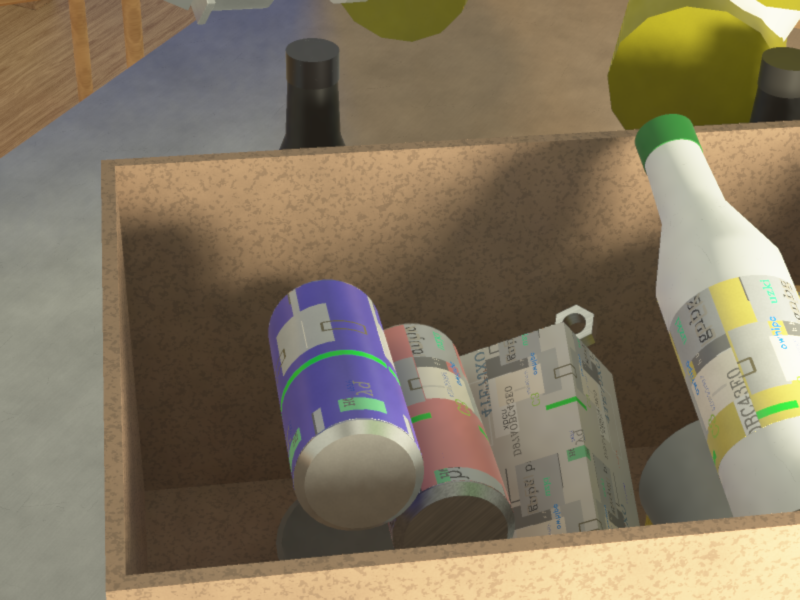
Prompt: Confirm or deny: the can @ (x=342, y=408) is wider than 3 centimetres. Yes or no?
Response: Yes

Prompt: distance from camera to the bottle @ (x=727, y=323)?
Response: 67.2 centimetres

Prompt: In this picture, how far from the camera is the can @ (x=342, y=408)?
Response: 62.1 centimetres

